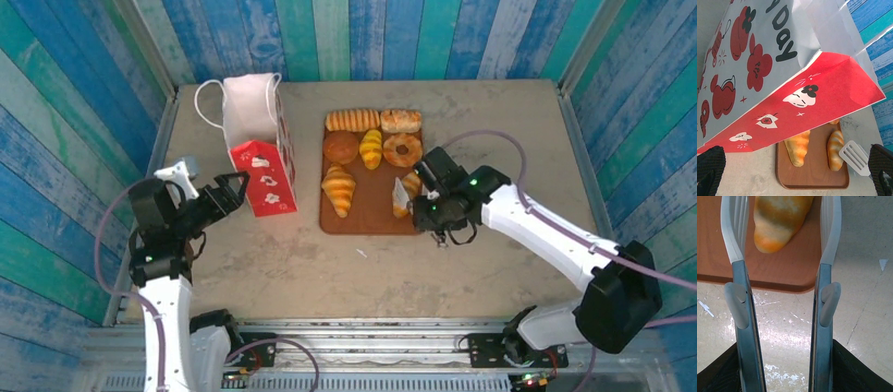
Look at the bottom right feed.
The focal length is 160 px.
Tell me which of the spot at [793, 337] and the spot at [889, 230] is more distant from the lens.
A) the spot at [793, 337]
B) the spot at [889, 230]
A) the spot at [793, 337]

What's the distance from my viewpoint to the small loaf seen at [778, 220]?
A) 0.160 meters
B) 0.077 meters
A) 0.160 meters

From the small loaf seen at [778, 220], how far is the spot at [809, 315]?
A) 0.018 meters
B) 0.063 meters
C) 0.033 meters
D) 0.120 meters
D) 0.120 meters

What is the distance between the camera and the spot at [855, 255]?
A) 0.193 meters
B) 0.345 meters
A) 0.193 meters

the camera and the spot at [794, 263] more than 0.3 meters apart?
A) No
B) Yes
A) No

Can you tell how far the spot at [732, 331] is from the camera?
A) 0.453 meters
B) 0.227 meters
B) 0.227 meters

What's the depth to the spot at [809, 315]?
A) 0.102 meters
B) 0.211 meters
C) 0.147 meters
B) 0.211 meters

